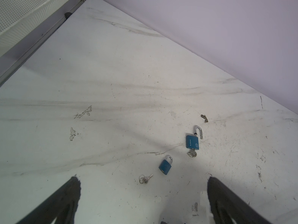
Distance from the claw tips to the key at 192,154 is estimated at 31.0 centimeters.
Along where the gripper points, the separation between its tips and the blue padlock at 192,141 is 23.2 centimeters.
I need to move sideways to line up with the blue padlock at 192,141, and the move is 14.1 centimeters to the right.
